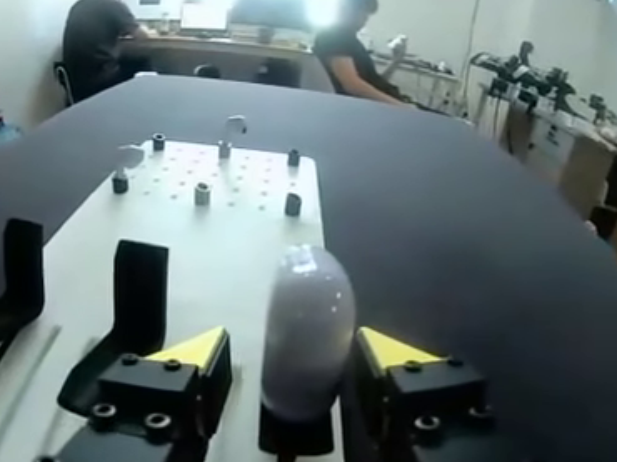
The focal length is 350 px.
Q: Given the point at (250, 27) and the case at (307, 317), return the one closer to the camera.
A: Comparing the point at (250, 27) with the case at (307, 317), the nearer to the camera is the case at (307, 317).
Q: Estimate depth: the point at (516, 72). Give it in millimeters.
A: The point at (516, 72) appears at a camera distance of 1485 millimeters.
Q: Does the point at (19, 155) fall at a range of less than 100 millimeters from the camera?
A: No.
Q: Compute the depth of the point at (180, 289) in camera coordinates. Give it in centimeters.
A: The z-distance from the camera to the point at (180, 289) is 15.5 centimeters.
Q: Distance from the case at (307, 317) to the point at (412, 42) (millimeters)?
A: The straight-line distance between the point at (412, 42) and the case at (307, 317) is 2886 millimeters.
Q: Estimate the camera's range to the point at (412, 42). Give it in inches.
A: From the viewpoint of this photo, the point at (412, 42) is 94.6 inches away.
